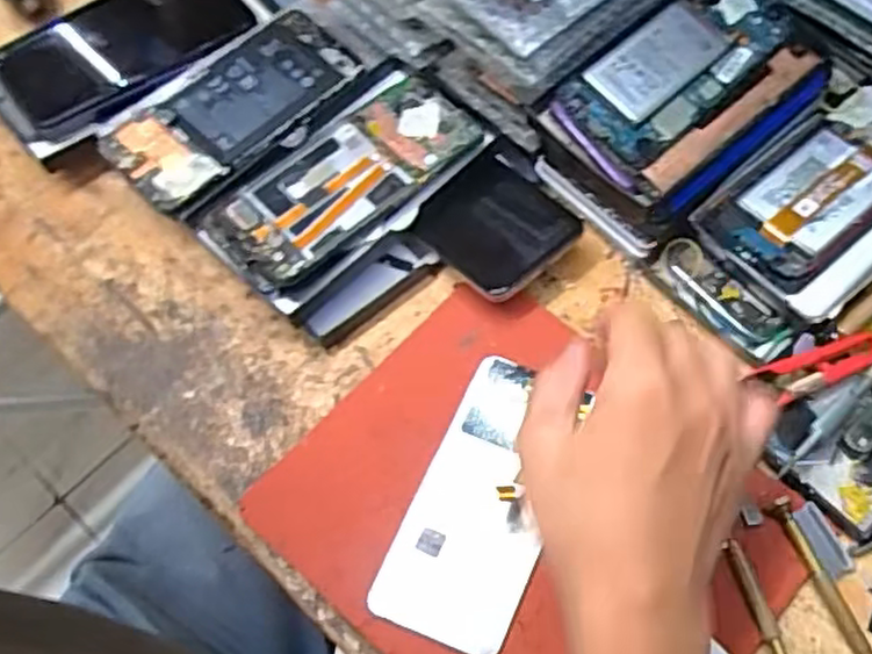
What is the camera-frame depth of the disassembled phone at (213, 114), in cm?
52.1
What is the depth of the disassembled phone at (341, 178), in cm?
50.2
